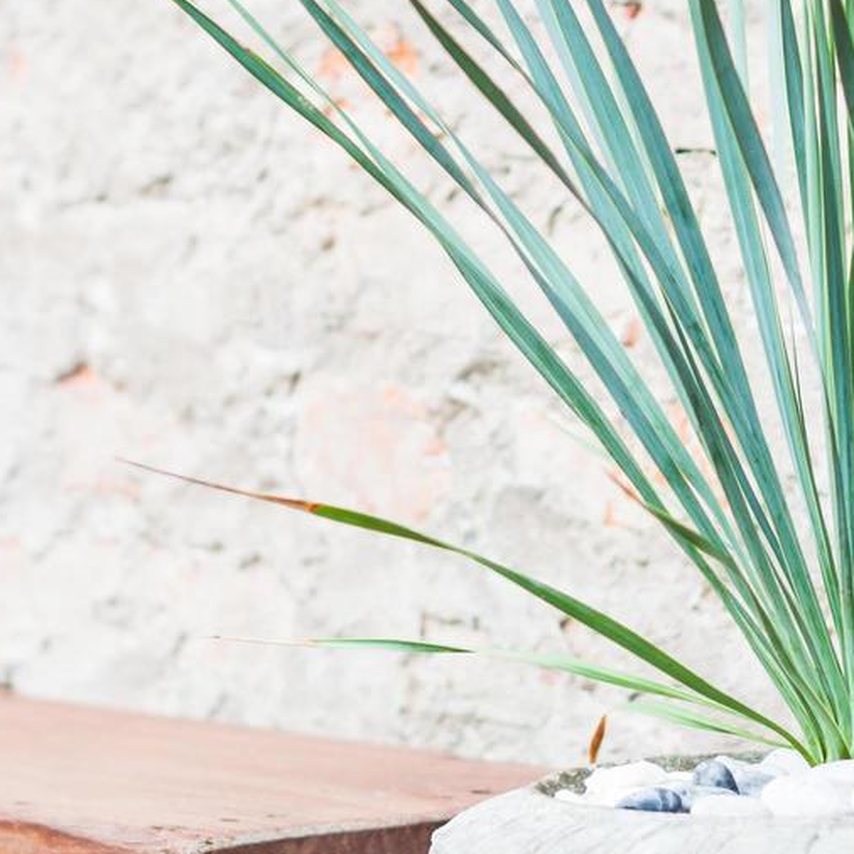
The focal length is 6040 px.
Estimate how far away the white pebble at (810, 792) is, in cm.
274.4
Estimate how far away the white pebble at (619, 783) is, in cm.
280.9
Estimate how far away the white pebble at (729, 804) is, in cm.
273.8
